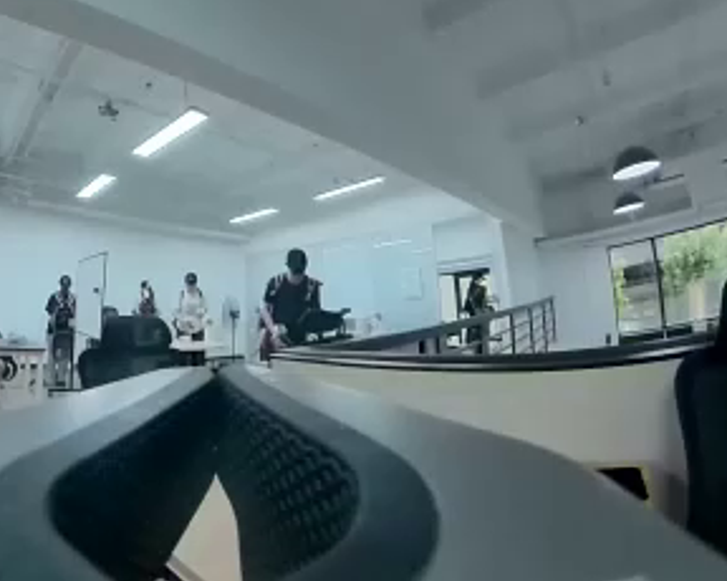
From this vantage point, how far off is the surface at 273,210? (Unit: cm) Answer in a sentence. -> Along the camera's viewing axis, the surface at 273,210 is 566.4 centimeters out.
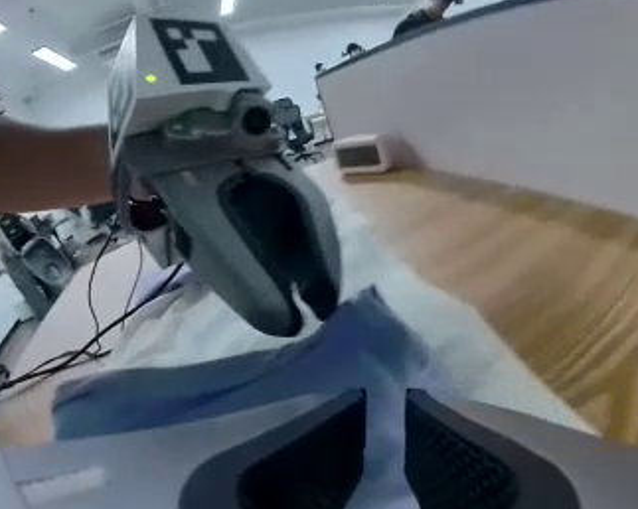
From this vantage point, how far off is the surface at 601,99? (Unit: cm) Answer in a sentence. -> Along the camera's viewing axis, the surface at 601,99 is 18.8 centimeters out.
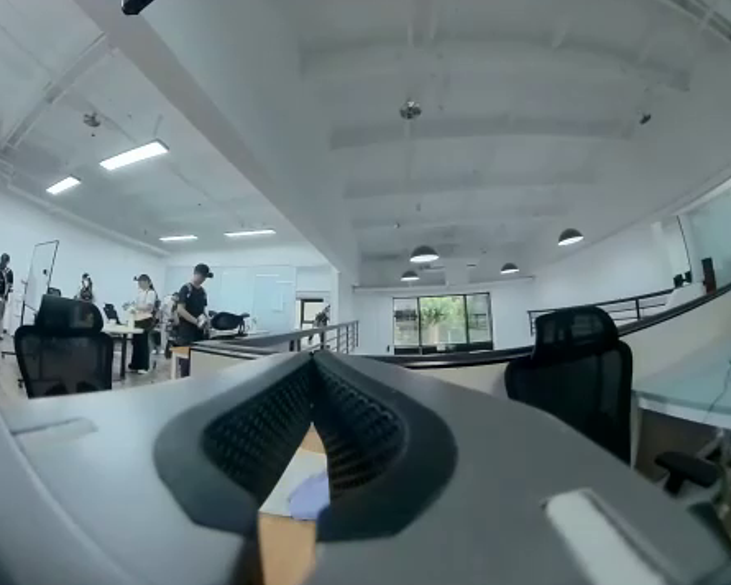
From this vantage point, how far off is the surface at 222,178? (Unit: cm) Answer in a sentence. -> Along the camera's viewing axis, the surface at 222,178 is 361.3 centimeters out.
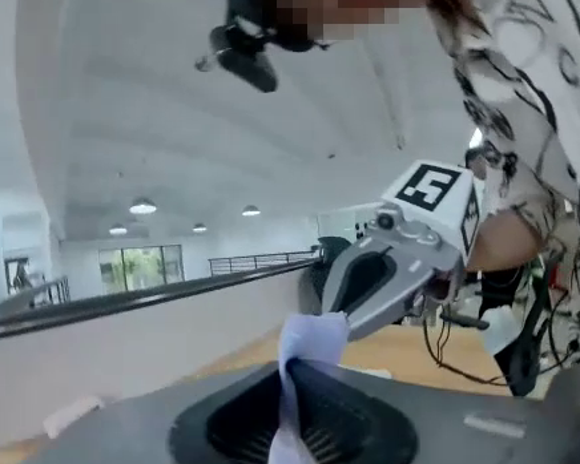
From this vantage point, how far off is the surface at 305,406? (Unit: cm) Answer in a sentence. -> Along the camera's viewing axis, the surface at 305,406 is 7.5 centimeters out.
